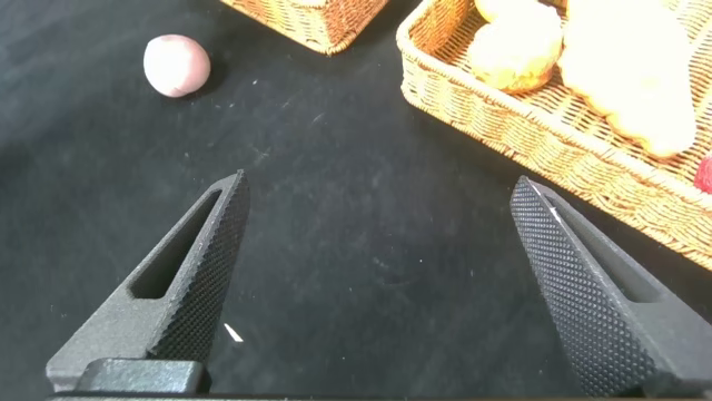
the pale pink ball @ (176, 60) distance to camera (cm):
38.1
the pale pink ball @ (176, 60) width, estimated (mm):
69
